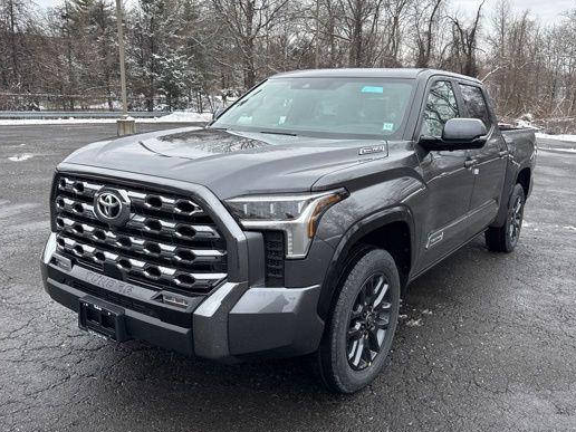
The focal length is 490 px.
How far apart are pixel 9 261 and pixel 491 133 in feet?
16.2

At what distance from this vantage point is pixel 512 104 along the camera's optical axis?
46.7 meters

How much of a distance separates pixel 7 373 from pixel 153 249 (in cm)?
150

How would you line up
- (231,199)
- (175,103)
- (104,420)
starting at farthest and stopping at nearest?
1. (175,103)
2. (104,420)
3. (231,199)

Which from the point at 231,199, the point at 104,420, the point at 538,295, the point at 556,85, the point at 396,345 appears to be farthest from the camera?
the point at 556,85

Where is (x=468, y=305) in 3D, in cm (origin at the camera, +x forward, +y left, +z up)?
(419, -155, -77)

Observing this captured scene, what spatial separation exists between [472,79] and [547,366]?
2.85 m

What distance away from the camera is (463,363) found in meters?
3.25

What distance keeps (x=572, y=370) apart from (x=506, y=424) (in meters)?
0.89

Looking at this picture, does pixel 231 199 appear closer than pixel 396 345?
Yes

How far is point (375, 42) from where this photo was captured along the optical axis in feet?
169

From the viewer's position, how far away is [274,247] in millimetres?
2291

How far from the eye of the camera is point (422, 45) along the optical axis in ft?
166

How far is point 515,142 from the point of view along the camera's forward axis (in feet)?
17.3

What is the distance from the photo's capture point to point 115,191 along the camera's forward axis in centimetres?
247

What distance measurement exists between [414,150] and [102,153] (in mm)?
1906

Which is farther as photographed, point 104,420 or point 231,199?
point 104,420

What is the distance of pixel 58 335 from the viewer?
3.57 metres

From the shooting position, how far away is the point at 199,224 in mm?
2259

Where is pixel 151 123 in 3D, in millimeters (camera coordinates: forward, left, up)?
(31200, 8504, 5791)

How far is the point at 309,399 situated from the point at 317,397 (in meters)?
0.05

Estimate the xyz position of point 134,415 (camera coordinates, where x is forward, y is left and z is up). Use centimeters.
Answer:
(269, 81, -106)

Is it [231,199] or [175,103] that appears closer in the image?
[231,199]
